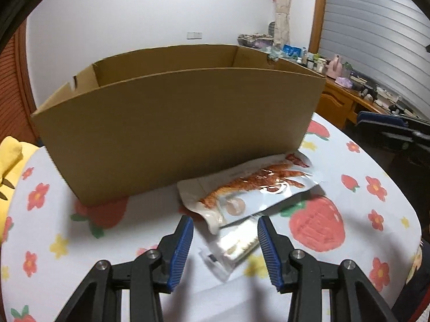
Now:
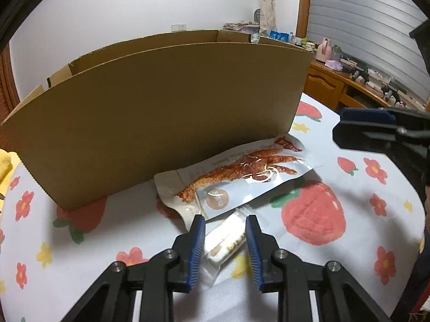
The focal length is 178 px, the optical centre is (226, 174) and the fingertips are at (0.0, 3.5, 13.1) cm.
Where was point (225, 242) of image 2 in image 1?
[240, 243]
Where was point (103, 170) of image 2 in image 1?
[129, 172]
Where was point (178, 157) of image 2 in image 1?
[198, 166]
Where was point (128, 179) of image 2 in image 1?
[152, 183]
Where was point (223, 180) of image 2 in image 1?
[240, 190]
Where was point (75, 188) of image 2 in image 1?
[99, 186]
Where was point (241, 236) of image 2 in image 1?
[255, 238]
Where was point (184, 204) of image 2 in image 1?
[206, 209]
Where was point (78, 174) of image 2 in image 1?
[104, 173]
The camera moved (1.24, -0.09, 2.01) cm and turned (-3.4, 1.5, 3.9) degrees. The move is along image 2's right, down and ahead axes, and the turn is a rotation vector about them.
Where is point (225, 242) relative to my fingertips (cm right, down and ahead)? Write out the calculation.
In image 1: (240, 243)
Lens distortion: too large to triangulate
Depth by eye ≈ 12.1 cm
Right of the camera ≈ -0.1 cm
Down from the camera ≈ 4.9 cm
From the fingertips = (right, down, depth) - fingertips = (-0.1, 4.9, 12.1) - (0.0, 3.5, 13.1) = (-0.1, 1.4, -1.0) cm
Between the fingers? maybe
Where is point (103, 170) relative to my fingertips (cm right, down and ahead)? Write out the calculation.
In image 1: (129, 172)
Lens distortion: too large to triangulate
Depth by eye ≈ 12.8 cm
Right of the camera ≈ -10.8 cm
Down from the camera ≈ -0.3 cm
From the fingertips = (right, down, depth) - fingertips = (-10.8, -0.3, 12.8) - (0.0, 3.5, 13.1) = (-10.8, -3.8, -0.3) cm
Between the fingers? no
